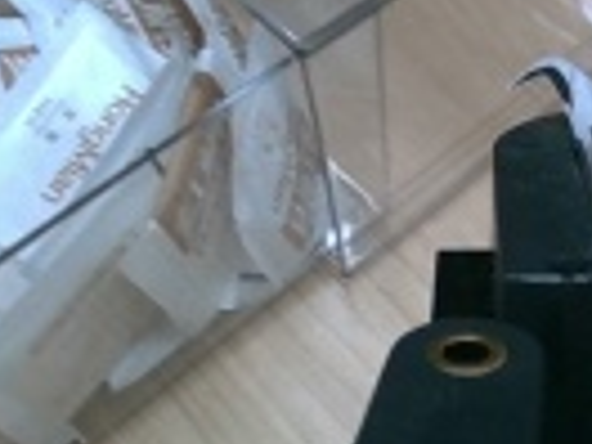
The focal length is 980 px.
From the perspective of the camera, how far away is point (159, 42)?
0.291 metres

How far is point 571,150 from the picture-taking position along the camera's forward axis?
100 millimetres

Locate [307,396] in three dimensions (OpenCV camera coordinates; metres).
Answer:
(0.005, 0.049, 0.288)

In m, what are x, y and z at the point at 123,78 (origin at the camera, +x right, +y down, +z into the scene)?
(-0.045, -0.040, 0.278)

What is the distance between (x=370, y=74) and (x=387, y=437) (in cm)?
17.5

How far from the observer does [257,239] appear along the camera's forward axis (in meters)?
0.273

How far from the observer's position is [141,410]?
0.293 metres

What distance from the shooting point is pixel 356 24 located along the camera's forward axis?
0.214 metres

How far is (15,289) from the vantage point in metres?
0.229

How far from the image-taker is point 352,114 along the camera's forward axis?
0.239 meters

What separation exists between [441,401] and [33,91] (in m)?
0.224

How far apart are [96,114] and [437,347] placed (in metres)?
0.215

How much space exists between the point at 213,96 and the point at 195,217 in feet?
0.104

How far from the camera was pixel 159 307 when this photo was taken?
26.4cm

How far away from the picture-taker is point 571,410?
7.7 centimetres

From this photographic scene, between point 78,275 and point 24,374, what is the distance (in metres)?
0.026

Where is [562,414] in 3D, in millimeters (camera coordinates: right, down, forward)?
(22, 16, 78)

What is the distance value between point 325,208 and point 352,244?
0.048 ft
